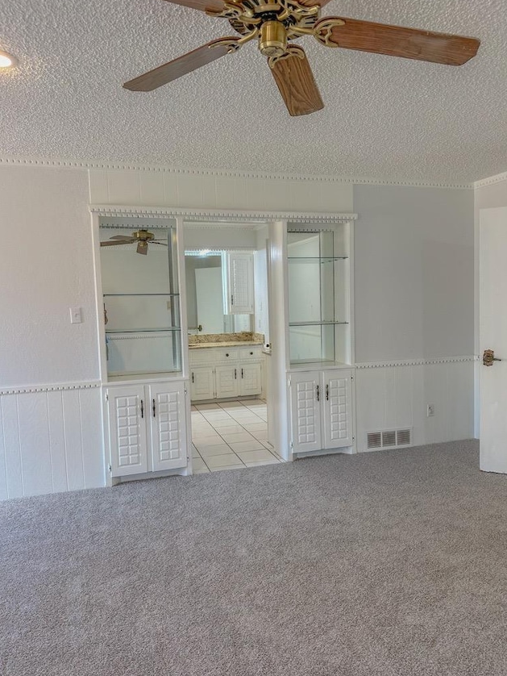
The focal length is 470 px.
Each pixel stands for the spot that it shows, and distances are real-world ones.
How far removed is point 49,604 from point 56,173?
9.05ft

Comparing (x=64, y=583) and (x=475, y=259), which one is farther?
(x=475, y=259)

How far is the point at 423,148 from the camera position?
3337 millimetres

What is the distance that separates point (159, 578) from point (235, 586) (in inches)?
15.7

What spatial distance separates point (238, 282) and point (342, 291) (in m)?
2.65

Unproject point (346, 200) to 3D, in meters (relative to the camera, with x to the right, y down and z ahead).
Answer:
(0.81, -1.20, 4.08)

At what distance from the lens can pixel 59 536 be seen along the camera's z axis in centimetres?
286

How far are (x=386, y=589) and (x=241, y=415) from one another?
3721mm

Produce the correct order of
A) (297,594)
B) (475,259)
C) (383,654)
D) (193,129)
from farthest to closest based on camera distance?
(475,259) > (193,129) > (297,594) > (383,654)

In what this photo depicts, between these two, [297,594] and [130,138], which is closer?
[297,594]

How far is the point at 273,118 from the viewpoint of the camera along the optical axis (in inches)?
105

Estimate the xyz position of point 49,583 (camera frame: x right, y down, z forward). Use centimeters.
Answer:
(-103, 124, 238)

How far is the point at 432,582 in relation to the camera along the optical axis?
7.55 ft

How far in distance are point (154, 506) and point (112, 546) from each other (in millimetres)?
559

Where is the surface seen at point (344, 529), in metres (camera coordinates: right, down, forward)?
(0.55, 1.16, 2.84)

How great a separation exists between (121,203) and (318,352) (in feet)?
7.14

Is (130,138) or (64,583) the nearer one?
(64,583)

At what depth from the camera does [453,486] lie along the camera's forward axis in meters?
3.43

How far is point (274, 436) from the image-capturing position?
4446 millimetres

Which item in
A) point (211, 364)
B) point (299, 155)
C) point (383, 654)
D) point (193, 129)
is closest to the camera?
point (383, 654)

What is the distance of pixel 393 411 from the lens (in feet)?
14.2

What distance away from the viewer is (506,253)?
3.56 metres

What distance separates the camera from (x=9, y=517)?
10.2 feet
